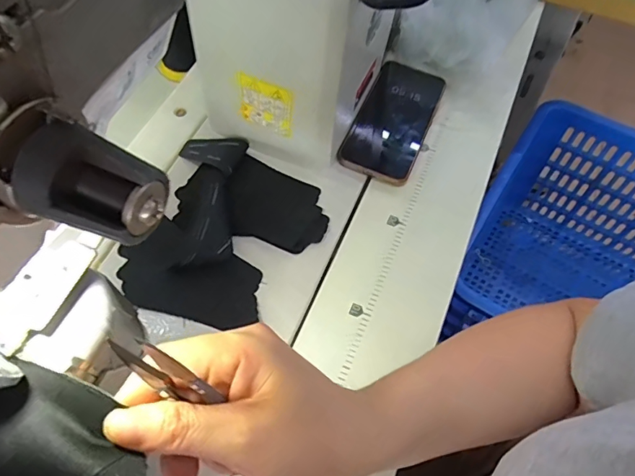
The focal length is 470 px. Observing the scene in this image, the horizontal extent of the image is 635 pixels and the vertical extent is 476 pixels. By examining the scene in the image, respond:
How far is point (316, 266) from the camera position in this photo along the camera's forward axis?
431mm

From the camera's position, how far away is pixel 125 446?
20.5 cm

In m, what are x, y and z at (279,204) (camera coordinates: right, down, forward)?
(-0.036, -0.032, 0.455)

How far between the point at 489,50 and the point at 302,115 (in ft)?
0.88

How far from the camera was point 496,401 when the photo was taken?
313 millimetres

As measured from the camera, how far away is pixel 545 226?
0.97 m

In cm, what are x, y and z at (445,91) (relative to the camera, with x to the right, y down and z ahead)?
(14.7, -16.8, 53.1)

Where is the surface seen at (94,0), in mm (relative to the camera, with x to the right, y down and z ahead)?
(-48, -52, 106)

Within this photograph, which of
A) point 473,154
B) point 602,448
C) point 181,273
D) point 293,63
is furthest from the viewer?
point 473,154

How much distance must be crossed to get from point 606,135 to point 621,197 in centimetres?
14.2

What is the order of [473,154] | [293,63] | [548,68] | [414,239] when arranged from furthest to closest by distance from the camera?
[548,68], [473,154], [414,239], [293,63]

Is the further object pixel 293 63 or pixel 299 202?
pixel 299 202

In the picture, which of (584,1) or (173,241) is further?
(584,1)

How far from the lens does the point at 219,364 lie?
21.6 centimetres

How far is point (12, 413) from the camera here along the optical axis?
20.1 centimetres

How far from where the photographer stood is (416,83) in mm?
538

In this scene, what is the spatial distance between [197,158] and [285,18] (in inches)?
6.93

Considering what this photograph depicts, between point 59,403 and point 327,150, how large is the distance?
29.9 cm

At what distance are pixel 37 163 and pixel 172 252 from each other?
12.59 inches

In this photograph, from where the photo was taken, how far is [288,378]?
0.709ft

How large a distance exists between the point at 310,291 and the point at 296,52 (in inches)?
7.84

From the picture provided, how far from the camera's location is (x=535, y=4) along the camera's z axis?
55.4cm

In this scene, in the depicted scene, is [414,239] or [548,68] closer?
[414,239]
